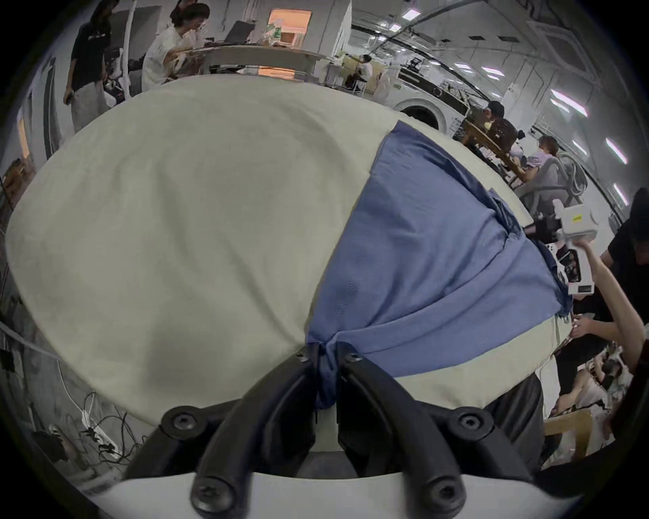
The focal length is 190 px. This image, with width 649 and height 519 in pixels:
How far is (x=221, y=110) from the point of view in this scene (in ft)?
0.74

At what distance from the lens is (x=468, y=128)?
3.098 ft

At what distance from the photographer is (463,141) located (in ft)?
3.49

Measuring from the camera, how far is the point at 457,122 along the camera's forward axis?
0.94 m
